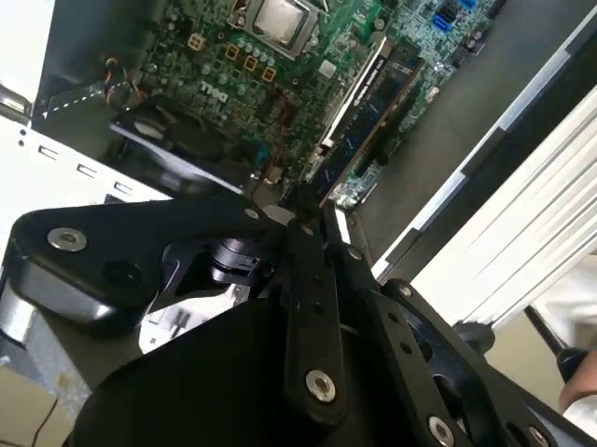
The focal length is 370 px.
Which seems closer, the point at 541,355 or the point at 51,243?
the point at 51,243

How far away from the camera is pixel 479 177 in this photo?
0.219 meters

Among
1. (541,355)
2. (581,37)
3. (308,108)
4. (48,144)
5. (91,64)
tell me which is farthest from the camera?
(541,355)

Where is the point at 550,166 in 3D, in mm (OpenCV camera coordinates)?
(272, -61, 392)

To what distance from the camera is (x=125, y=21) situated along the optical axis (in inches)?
10.85

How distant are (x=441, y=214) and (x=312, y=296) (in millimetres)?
173

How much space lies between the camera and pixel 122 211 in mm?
85

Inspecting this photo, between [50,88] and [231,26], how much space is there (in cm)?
16.1

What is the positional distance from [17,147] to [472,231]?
43.4 cm

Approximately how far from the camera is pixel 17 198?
0.229 m

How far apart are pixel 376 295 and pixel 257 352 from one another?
37 millimetres

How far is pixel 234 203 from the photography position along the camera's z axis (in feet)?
0.363

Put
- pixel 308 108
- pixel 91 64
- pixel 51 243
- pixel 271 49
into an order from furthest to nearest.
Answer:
pixel 308 108 > pixel 271 49 > pixel 91 64 > pixel 51 243

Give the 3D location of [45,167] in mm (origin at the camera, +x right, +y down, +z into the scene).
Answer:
(-149, -33, 217)

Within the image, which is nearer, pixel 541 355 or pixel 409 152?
pixel 409 152

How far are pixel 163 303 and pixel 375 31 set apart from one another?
31.2 centimetres

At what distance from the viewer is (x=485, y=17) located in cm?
31.1

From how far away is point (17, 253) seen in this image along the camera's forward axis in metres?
0.063

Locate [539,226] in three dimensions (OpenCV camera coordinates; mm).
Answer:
(285, 5, 431)

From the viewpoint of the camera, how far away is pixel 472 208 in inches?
9.02

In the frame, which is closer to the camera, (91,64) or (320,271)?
(320,271)

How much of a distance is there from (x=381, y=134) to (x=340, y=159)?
22.5 centimetres

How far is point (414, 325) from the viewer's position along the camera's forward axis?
0.340ft
